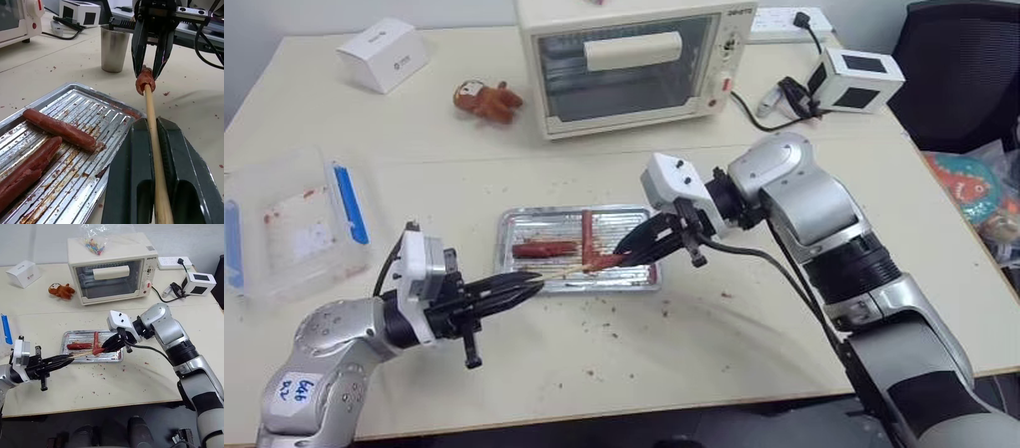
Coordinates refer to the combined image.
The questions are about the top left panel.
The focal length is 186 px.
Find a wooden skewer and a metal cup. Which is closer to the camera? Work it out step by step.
Wooden skewer: pixel (150, 117), depth ≈ 10.3 cm
Metal cup: pixel (115, 48), depth ≈ 36.7 cm
Compare the depths: 10.3 < 36.7
Answer: wooden skewer
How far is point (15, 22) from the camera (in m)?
0.37
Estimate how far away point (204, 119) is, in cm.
30.5
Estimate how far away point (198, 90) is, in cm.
39.1
